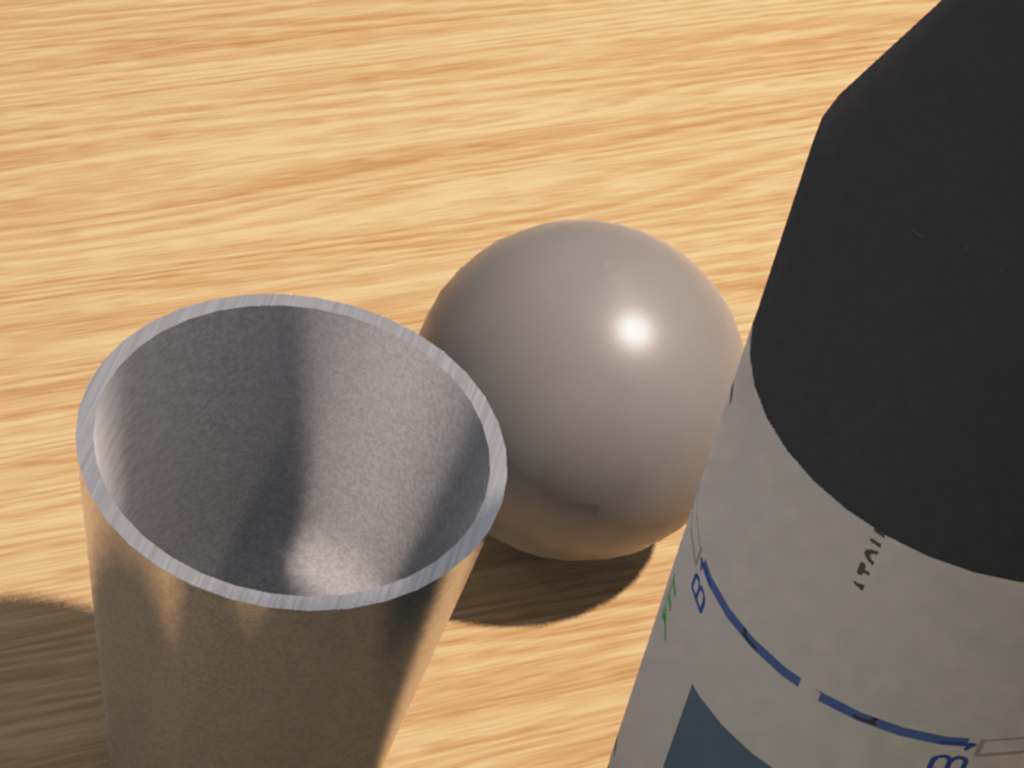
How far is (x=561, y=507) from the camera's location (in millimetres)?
518

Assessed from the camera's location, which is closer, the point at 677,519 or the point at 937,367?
the point at 937,367

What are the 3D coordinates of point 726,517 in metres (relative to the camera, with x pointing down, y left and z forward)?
(0.020, -0.033, 0.400)

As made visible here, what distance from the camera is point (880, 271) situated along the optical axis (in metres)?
0.350

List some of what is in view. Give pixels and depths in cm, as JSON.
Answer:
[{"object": "cup", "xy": [277, 503], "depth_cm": 49.9}]

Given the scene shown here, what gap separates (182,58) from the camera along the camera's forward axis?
656 millimetres

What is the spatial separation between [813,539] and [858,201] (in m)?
0.054

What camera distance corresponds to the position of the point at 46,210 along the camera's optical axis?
0.608 metres

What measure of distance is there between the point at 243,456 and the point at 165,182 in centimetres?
14.9

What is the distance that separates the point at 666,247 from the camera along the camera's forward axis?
0.535 meters

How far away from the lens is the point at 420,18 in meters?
0.684

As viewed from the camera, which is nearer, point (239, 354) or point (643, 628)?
point (239, 354)

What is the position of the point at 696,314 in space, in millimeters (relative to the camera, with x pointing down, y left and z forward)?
(-14, -37, 522)

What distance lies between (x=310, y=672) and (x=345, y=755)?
3.5 cm

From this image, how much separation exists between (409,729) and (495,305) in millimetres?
86

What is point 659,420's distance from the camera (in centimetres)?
51.3

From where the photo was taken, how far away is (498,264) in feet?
1.727
